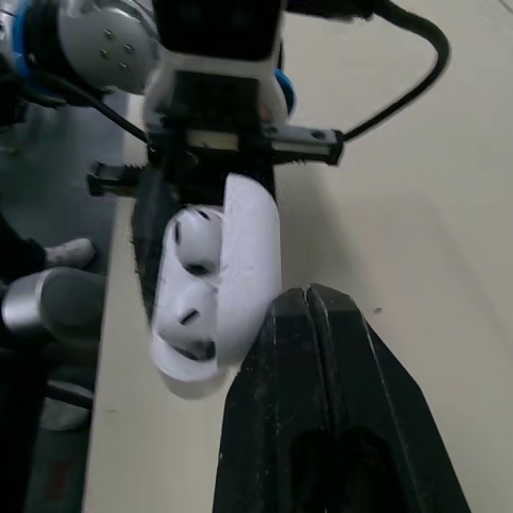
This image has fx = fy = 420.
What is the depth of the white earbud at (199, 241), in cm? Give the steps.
True span ≈ 1.0 cm
Endpoints: (175, 241), (220, 241)
Span in pixels = 220 − 175 = 45 px
Distance from the camera = focal length × true span / span in pixels = 420 × 1.0 / 45 = 9.3 cm
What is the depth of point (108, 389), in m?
0.243
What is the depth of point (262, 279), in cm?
9.0
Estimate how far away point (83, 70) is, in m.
0.248
